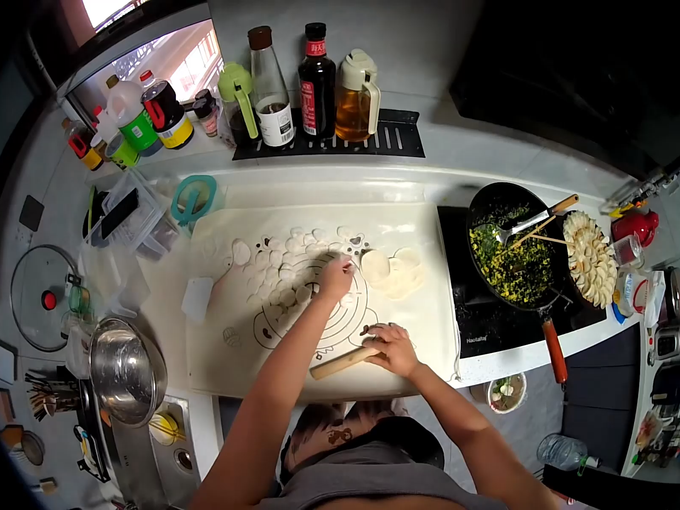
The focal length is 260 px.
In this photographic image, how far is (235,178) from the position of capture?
713 mm

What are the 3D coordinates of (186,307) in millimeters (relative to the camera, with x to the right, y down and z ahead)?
(-412, 138, 602)

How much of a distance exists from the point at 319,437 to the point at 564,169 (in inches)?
46.50

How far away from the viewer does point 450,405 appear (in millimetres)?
385

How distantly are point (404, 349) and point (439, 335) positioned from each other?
124 mm

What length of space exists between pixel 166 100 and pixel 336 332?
731 millimetres

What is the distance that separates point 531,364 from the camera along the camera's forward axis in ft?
1.865

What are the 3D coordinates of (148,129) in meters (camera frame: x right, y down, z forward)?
(-0.533, -0.342, 0.513)

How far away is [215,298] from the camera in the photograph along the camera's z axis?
2.042ft

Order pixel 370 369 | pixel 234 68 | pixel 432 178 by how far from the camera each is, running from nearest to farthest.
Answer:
pixel 234 68 < pixel 370 369 < pixel 432 178

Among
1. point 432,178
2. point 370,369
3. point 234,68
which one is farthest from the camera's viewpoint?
point 432,178

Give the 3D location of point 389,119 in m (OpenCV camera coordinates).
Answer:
(0.108, -0.307, 0.525)

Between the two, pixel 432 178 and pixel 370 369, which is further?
pixel 432 178

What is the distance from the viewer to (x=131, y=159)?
566mm

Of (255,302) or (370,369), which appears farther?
(255,302)

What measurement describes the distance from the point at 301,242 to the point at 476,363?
56.0 cm

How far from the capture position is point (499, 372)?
570mm

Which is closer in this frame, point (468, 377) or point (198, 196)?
point (468, 377)

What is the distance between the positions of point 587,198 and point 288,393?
1285 mm

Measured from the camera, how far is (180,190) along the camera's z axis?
627mm

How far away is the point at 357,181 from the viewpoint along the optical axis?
28.07 inches

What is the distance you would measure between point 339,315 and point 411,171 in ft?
1.450

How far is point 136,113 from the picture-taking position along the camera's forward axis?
0.456 meters
